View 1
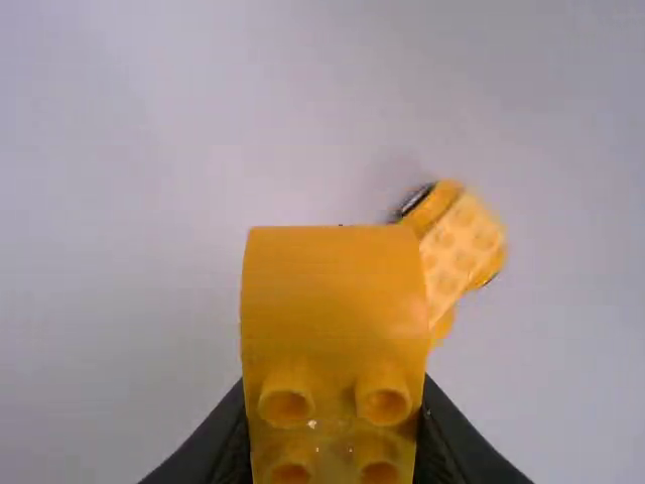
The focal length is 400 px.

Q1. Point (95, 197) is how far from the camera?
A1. 7.7 inches

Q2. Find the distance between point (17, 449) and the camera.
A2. 6.9 inches

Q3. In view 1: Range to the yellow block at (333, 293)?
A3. 2.9 inches

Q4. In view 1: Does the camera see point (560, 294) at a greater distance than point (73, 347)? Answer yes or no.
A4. yes

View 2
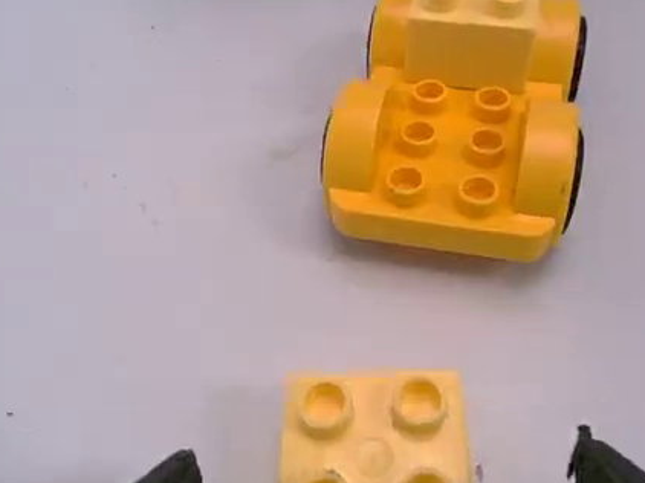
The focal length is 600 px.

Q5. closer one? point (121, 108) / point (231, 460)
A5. point (231, 460)

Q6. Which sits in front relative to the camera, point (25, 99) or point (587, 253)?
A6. point (587, 253)

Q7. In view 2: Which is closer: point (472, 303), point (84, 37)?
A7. point (472, 303)

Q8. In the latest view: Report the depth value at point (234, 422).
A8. 5.0 inches

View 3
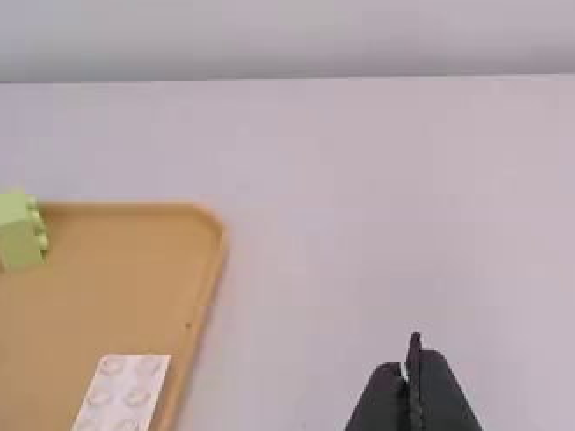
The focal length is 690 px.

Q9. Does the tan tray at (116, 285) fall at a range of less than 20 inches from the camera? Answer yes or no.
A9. yes

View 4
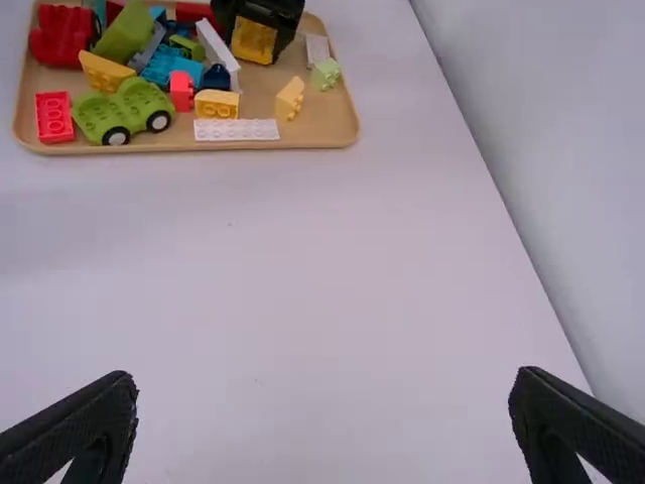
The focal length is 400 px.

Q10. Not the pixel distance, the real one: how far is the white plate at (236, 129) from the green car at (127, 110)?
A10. 4.5 inches

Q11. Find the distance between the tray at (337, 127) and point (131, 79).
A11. 9.5 inches

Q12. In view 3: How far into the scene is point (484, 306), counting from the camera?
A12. 13.8 inches

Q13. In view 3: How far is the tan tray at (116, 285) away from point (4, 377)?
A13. 2.6 inches

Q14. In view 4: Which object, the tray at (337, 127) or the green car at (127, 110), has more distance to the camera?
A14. the tray

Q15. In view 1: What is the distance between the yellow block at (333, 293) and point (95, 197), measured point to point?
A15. 6.8 inches

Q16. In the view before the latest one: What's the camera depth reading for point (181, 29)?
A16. 22.7 inches

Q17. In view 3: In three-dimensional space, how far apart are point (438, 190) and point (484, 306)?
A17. 4.0 inches

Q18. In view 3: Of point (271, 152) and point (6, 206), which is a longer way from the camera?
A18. point (271, 152)

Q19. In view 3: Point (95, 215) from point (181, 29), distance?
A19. 8.2 inches

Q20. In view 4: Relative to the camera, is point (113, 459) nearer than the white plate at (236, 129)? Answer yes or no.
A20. yes

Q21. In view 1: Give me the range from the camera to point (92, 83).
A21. 7.9 inches

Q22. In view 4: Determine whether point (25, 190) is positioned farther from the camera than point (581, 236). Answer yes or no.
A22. no

